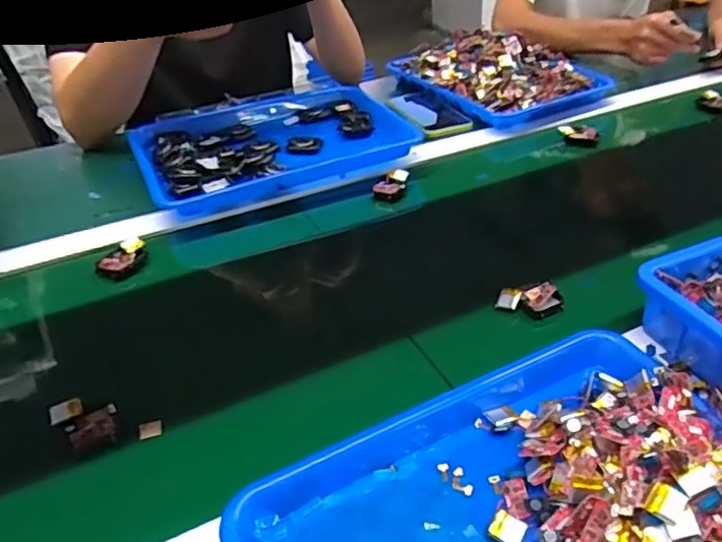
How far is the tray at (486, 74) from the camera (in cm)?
98.1
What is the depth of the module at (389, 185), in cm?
73.9
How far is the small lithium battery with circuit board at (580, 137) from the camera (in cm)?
85.1
